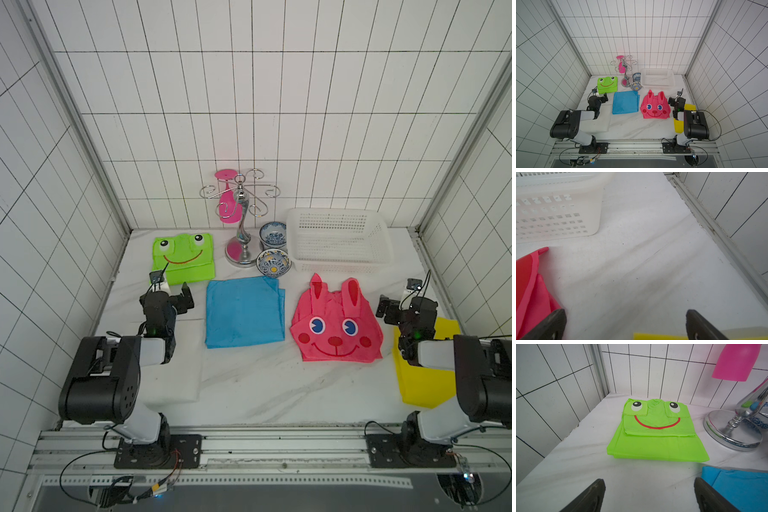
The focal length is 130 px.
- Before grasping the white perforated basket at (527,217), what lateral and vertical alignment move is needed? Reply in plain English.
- To face the white perforated basket at (527,217) head-on, the hand should translate 0.127 m to the left and 0.044 m up.
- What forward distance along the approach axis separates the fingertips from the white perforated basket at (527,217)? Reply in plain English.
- Projected onto the approach axis, the distance from the fingertips to the white perforated basket at (527,217) comes to 0.096 m.
